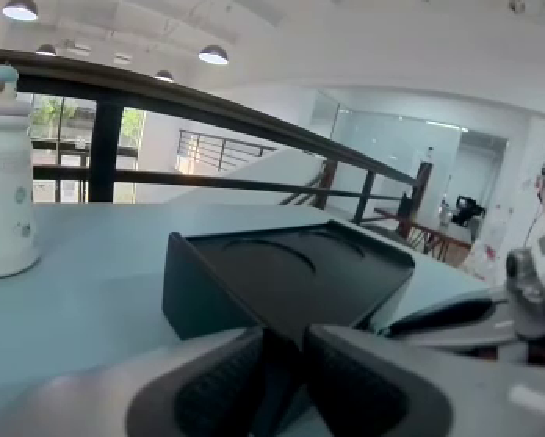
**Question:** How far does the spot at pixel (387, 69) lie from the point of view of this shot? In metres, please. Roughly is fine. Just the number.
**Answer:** 2.7

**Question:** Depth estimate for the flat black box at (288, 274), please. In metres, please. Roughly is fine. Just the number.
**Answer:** 0.2

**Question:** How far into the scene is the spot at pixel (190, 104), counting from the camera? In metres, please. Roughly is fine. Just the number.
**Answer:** 0.5

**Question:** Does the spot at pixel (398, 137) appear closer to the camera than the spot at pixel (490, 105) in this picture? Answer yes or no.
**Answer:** No

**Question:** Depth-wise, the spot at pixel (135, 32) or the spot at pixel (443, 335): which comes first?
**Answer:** spot at pixel (443, 335)

